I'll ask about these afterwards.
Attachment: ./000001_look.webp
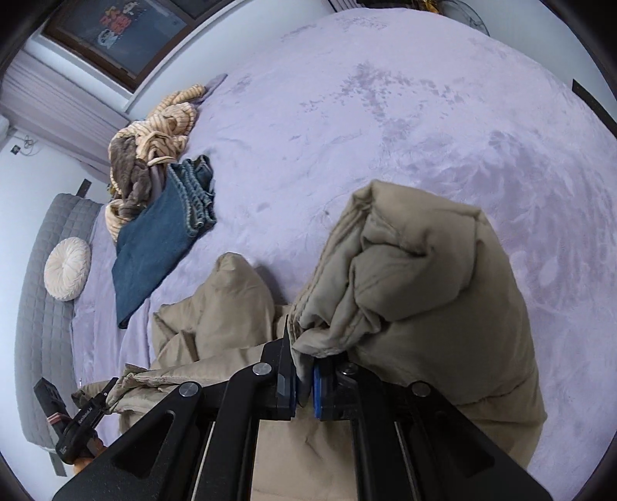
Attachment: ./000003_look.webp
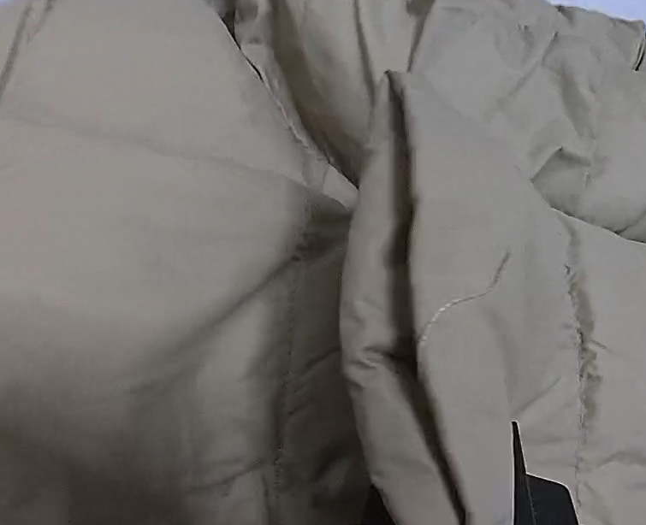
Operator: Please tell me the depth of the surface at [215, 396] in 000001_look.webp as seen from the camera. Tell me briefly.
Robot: I'd estimate 65 millimetres.
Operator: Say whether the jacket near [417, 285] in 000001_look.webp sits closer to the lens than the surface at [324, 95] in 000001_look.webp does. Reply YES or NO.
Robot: YES
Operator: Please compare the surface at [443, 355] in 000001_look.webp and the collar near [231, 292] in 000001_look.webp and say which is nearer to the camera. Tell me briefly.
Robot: The nearer one is the surface at [443, 355] in 000001_look.webp.
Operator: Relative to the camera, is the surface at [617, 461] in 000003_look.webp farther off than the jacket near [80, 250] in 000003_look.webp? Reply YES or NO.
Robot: YES
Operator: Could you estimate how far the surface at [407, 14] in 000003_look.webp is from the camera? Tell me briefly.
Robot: That's 142 millimetres.
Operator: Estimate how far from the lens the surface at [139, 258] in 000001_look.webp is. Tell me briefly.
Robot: Estimated at 472 millimetres.
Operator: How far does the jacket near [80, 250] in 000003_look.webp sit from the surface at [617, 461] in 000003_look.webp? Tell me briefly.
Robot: Roughly 163 millimetres.
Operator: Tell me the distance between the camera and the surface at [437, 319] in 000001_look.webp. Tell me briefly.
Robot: I'd estimate 75 millimetres.
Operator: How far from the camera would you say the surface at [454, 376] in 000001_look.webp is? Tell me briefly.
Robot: It's about 79 millimetres away.
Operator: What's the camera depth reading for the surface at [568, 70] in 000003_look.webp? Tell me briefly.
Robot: The surface at [568, 70] in 000003_look.webp sits about 169 millimetres away.
